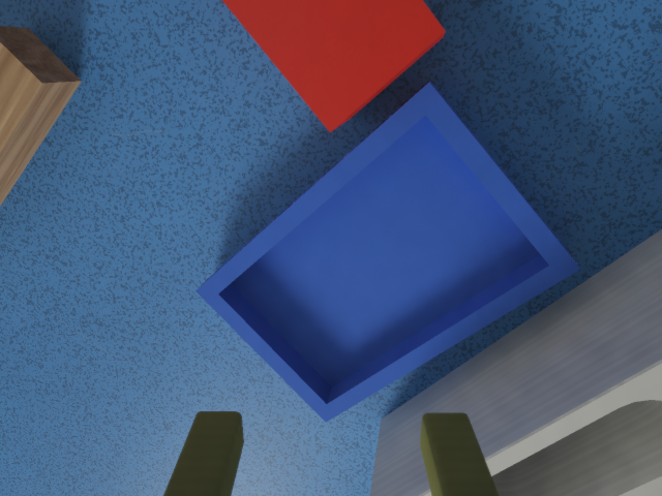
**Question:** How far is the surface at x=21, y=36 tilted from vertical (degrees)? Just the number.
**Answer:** 0

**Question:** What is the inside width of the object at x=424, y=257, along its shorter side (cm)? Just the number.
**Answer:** 6

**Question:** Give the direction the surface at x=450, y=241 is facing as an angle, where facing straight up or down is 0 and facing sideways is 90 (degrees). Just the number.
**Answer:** 0

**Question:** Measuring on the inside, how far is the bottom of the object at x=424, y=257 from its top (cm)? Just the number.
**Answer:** 1

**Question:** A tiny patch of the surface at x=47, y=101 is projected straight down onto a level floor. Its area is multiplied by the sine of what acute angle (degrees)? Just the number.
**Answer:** 0

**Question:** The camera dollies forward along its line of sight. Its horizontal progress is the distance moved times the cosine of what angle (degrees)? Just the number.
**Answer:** 65

